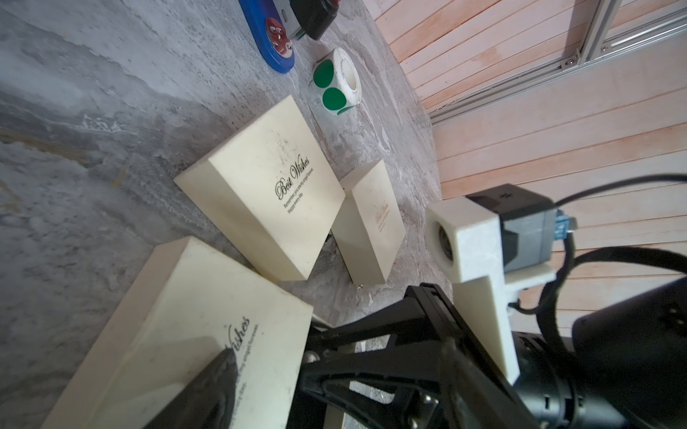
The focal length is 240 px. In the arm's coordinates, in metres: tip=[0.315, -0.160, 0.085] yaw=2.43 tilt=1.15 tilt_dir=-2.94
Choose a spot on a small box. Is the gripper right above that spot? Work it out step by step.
Small box: pixel (368, 230)
Going straight down, the gripper lands at: (275, 348)
Offset right in the picture ~ 0.094 m
Offset up in the picture ~ 0.079 m
Picture right, in the arm's axes = (cos(yaw), sin(yaw)) = (cos(2.43), sin(2.43)) = (-0.757, 0.653)
Picture up, in the arm's axes = (-sin(yaw), cos(yaw)) = (-0.653, -0.757)
Move = offset right * picture right + offset up * picture up = 0.094 * (-0.757, 0.653) + 0.079 * (-0.653, -0.757) = (-0.123, 0.002) m
Goal = tip + move = (0.315, -0.160) + (-0.123, 0.002) = (0.192, -0.158) m
Distance to move = sqrt((-0.123)**2 + 0.002**2) = 0.123 m
Lined up (within 0.02 m)? 0.123 >= 0.02, so no
